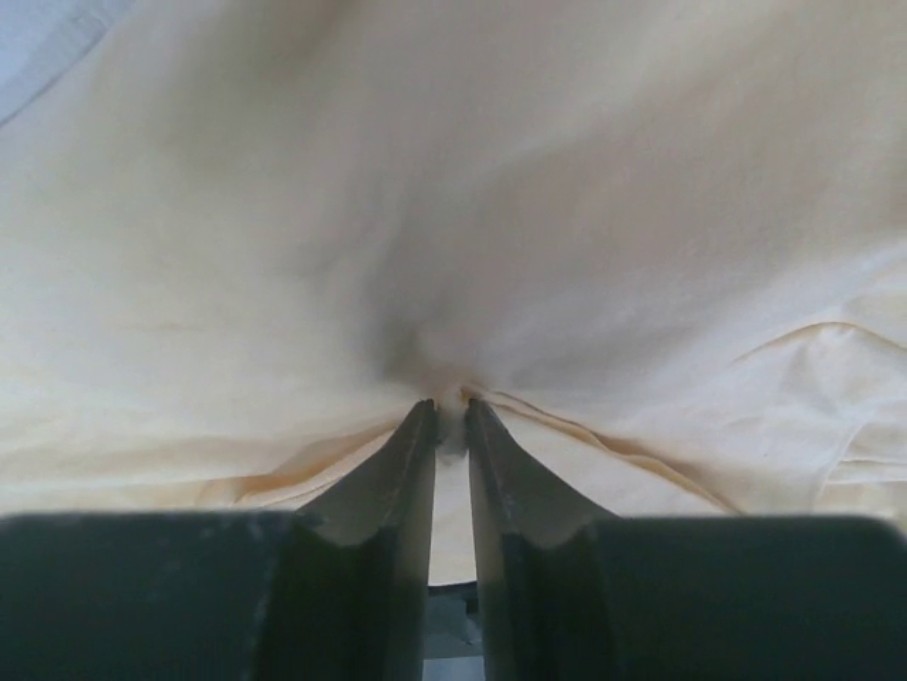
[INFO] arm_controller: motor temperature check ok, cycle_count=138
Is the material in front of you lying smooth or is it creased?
It is creased, with folds running out from where it is being pinched.

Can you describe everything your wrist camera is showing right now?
A pale cream fabric fills most of the view, with soft folds and shadows across it. Two dark gripper fingers reach in from the bottom and pinch a bit of the cloth between their tips. A small bluish-grey patch shows in the top left corner.

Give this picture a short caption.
Gripper pinching cream fabric

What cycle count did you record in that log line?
138

At what distance from the camera does the point seen at (468, 213) appear?
112 millimetres

